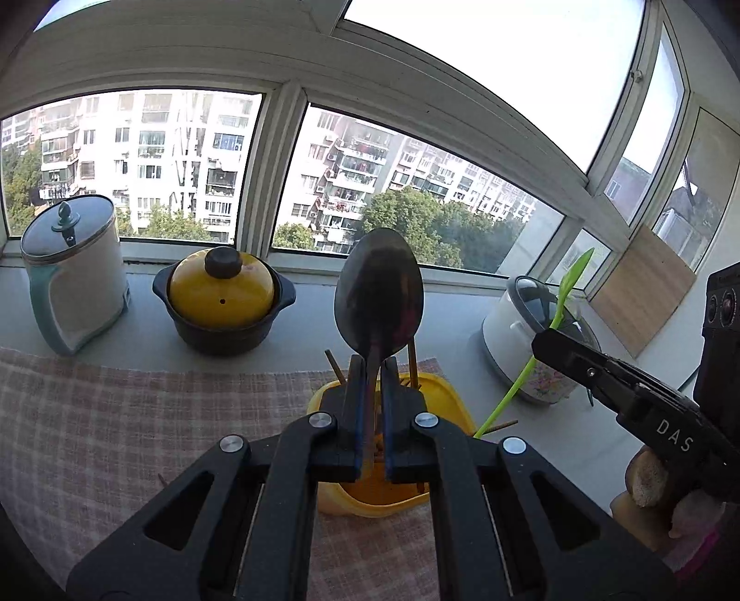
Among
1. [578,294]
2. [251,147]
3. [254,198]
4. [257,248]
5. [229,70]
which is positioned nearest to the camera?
[229,70]

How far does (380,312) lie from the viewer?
113 millimetres

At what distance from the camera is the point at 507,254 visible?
2.603ft

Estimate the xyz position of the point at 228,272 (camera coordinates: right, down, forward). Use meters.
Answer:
(-0.172, -0.023, 0.314)

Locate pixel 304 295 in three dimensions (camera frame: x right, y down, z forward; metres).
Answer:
(-0.120, 0.006, 0.505)

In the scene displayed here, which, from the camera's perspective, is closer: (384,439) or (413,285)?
(384,439)

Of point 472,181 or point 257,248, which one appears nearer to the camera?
point 257,248

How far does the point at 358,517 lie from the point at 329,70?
0.547 metres

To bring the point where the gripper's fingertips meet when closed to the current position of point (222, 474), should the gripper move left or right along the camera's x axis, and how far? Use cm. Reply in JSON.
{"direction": "left", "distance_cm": 3.7}

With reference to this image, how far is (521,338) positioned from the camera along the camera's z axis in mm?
431

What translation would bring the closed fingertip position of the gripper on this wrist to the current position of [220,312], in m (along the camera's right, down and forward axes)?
(-0.172, -0.011, 0.164)

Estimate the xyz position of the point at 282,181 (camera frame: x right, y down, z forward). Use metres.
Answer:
(-0.144, -0.179, 0.423)

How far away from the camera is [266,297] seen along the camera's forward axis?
0.347 metres

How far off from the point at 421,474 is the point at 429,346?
463mm

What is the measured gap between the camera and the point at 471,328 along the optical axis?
24.21 inches

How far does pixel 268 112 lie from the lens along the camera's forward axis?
12.86 inches

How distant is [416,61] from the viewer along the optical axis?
34.7 cm

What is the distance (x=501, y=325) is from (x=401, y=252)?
0.452 meters

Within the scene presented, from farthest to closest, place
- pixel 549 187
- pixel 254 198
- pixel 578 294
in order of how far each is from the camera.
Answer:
pixel 578 294
pixel 549 187
pixel 254 198

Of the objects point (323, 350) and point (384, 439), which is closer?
point (384, 439)

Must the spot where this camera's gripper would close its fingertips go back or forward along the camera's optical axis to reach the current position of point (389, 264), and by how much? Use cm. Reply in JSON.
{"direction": "back", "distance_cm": 2.2}

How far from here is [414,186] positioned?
1.762 feet

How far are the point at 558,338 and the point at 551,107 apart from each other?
0.689m

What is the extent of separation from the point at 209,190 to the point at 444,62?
0.470 m

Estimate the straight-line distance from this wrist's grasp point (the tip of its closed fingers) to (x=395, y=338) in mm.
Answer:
24

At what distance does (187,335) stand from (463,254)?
655mm

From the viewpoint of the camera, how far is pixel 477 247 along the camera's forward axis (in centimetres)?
72.6
